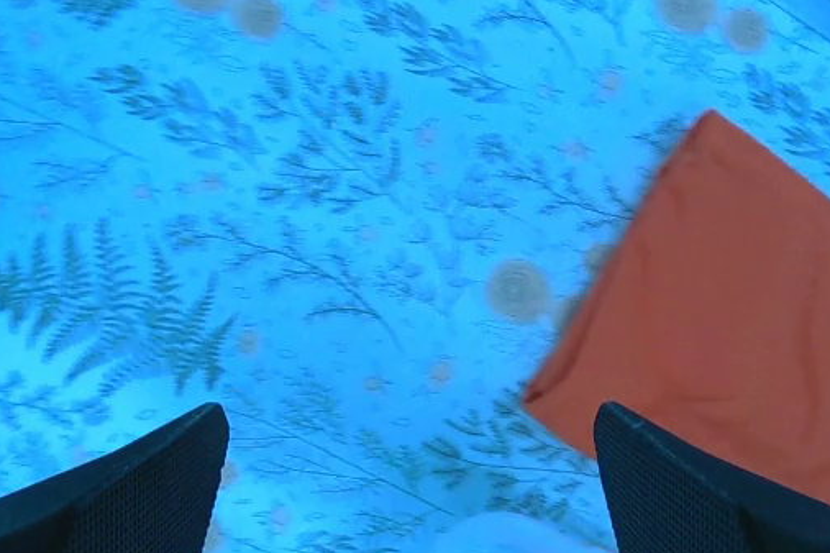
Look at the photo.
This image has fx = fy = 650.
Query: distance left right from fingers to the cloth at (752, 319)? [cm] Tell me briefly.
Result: Close to 19.6 centimetres right.
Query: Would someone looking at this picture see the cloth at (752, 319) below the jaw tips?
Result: No.
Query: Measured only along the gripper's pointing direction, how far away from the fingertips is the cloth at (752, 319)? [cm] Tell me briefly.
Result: It's 16.5 centimetres.
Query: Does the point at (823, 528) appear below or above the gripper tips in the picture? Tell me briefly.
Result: In the picture, the point at (823, 528) is below the gripper tips.
